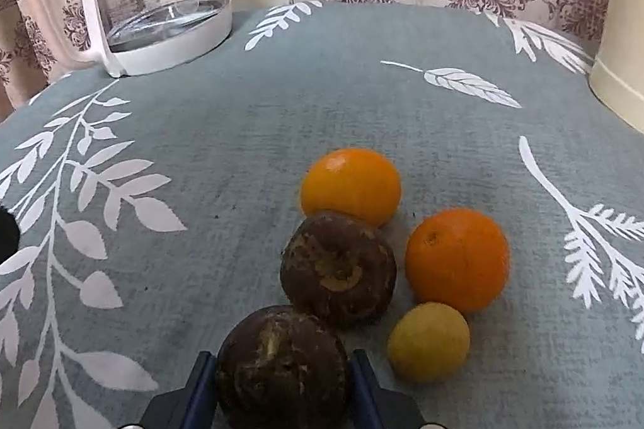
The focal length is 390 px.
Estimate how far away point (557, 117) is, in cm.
20.2
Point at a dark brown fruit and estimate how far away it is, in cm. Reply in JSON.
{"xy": [280, 365], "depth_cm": 10.3}
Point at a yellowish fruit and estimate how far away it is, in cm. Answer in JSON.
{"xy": [427, 345], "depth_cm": 11.2}
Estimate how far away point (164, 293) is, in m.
0.162
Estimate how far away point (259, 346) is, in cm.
10.7
